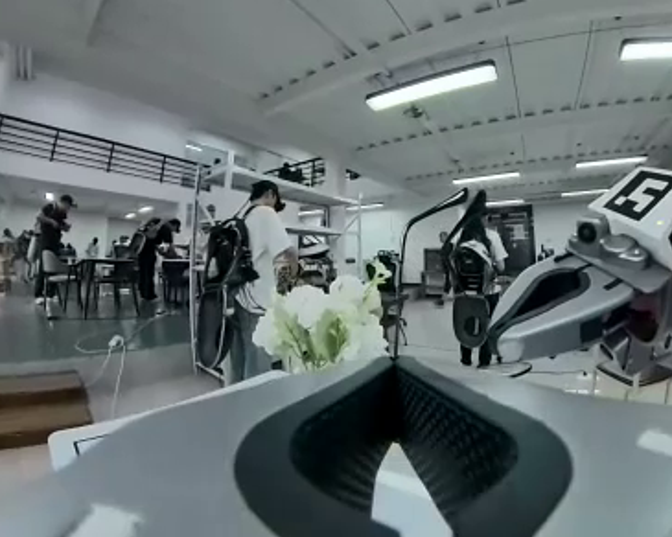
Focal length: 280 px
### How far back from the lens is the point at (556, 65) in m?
1.66

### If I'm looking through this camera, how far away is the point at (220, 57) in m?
2.09

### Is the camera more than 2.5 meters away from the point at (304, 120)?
Yes.

